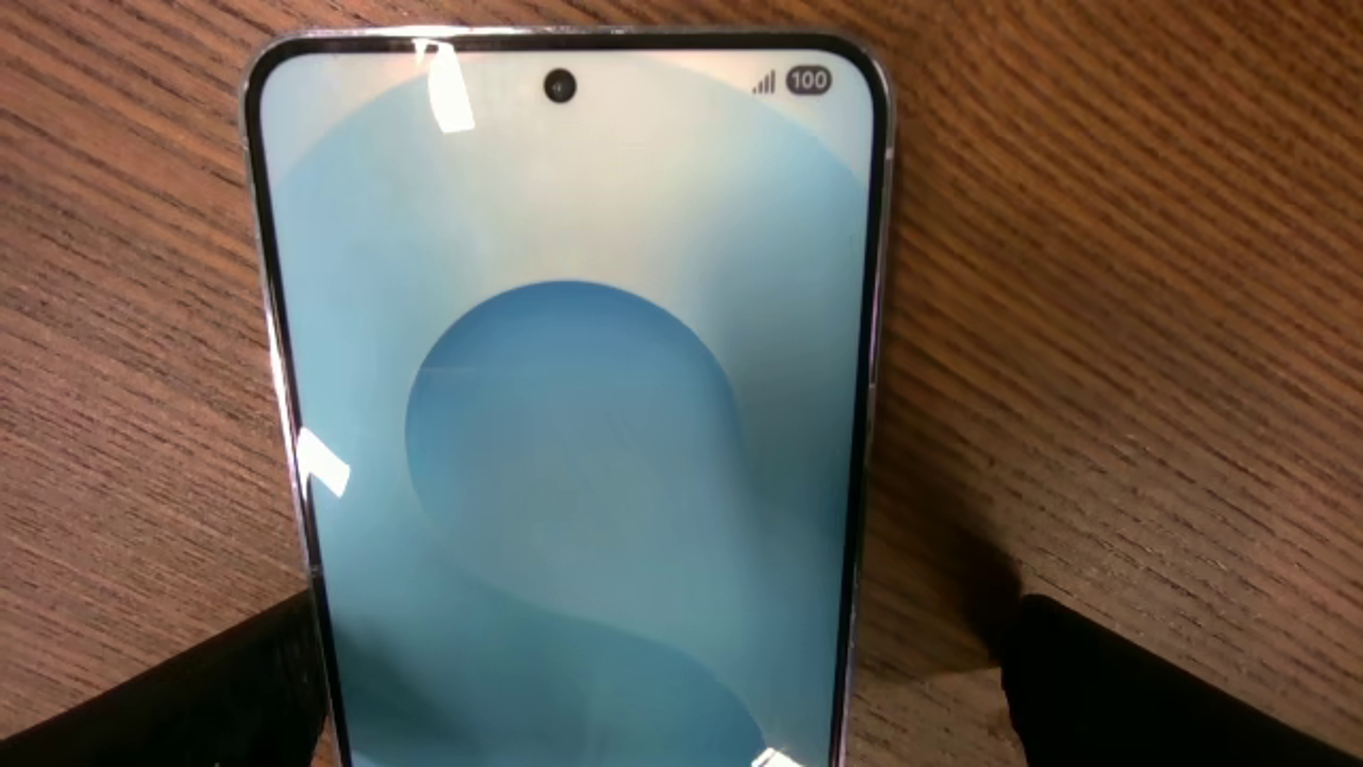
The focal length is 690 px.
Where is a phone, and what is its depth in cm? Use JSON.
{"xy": [569, 209], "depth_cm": 7.8}
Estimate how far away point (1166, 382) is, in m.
0.089
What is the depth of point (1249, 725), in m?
0.060
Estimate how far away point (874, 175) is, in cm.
7.9
